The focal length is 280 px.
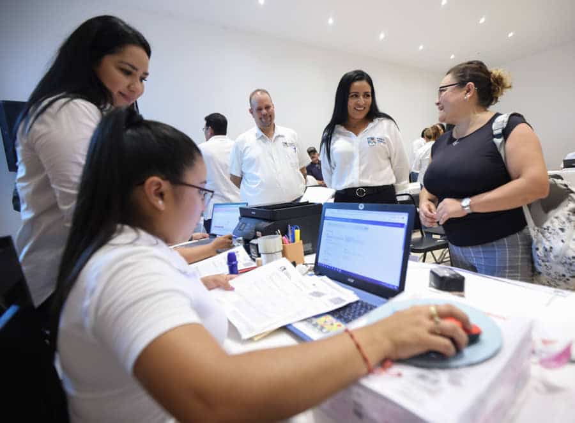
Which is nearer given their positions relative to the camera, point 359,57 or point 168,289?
point 168,289

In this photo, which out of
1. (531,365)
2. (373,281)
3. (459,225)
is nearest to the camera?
(531,365)

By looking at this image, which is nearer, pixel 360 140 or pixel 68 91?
pixel 68 91

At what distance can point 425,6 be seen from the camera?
4.11 meters

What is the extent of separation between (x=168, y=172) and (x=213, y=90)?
4.08 meters

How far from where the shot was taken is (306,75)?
5.10 m

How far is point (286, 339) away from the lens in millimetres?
691

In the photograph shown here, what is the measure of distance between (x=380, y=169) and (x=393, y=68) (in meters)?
5.77

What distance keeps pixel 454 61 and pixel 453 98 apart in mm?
7038

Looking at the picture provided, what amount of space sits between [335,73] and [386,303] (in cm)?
570

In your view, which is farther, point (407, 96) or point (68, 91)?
point (407, 96)

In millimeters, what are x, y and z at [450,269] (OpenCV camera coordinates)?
(562, 202, 973)

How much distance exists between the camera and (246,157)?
8.15ft

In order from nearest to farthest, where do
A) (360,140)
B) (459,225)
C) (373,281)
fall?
(373,281)
(459,225)
(360,140)

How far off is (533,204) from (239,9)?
4.02 meters

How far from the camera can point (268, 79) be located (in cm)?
466

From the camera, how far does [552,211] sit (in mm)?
1121

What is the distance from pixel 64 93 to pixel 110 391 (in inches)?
34.5

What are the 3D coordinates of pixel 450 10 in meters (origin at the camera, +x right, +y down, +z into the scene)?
(2.52, -3.11, 4.36)

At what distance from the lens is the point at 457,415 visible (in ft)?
1.10

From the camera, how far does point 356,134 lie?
1987mm

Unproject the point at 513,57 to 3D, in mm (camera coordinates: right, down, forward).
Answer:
(5829, -3966, 7262)

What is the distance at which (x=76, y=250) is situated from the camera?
54 cm
